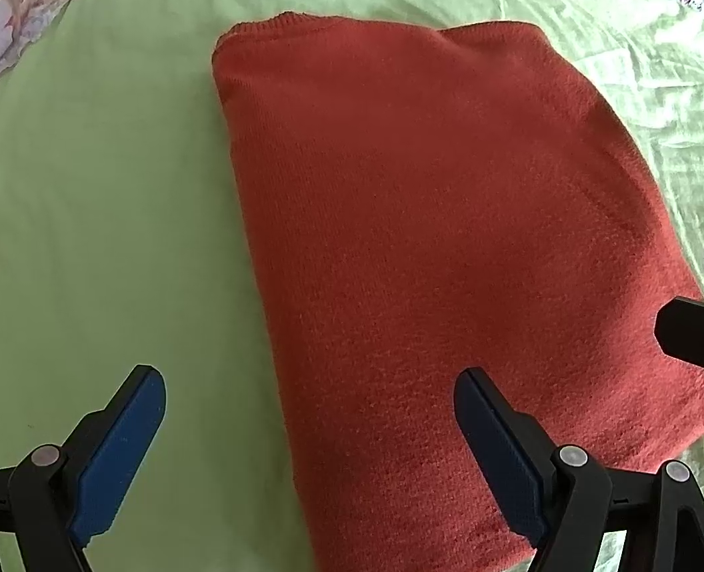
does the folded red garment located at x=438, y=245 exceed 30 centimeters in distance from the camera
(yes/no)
no
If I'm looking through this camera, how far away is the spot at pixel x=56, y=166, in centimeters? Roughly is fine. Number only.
23
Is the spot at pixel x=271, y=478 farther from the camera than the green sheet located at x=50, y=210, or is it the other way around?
green sheet located at x=50, y=210
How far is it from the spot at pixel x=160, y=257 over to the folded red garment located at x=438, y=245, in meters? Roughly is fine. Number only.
0.14
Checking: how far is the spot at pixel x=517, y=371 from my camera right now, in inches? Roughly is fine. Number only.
6
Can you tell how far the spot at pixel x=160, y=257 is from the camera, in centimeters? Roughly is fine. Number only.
20
